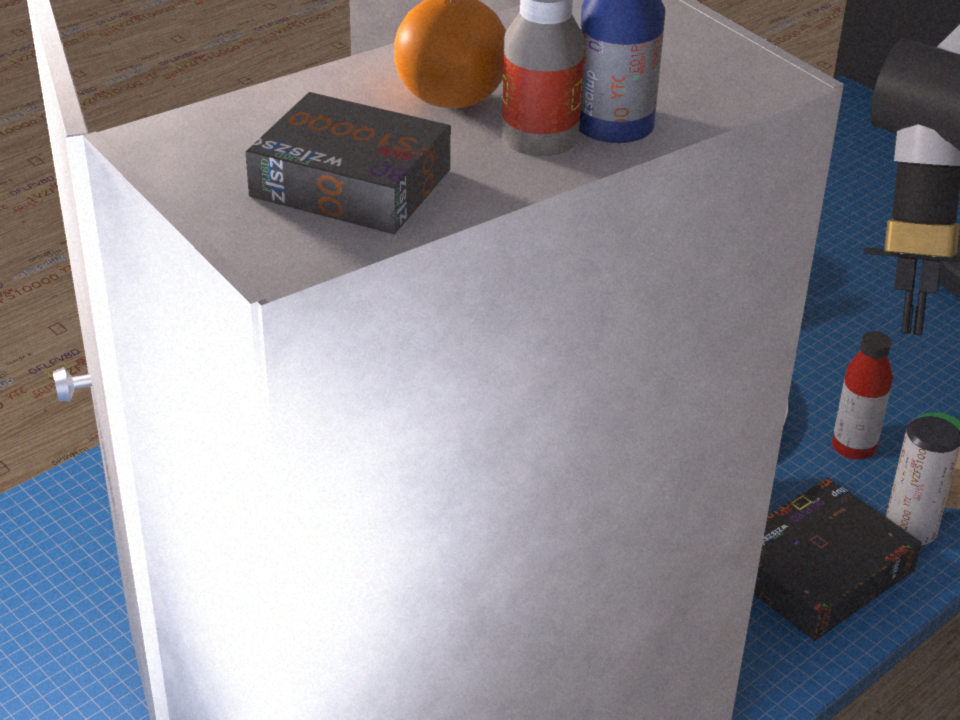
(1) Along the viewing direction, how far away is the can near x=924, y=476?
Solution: 5.2 feet.
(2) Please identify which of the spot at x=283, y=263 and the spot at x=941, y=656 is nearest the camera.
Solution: The spot at x=283, y=263.
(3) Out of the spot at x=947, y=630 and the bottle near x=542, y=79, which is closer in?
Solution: The bottle near x=542, y=79.
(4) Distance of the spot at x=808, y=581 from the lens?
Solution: 5.1 feet.
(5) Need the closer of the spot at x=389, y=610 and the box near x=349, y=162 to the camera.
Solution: The box near x=349, y=162.
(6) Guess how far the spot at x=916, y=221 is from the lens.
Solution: 5.7 feet.
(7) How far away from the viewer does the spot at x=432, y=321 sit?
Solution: 3.1 feet.
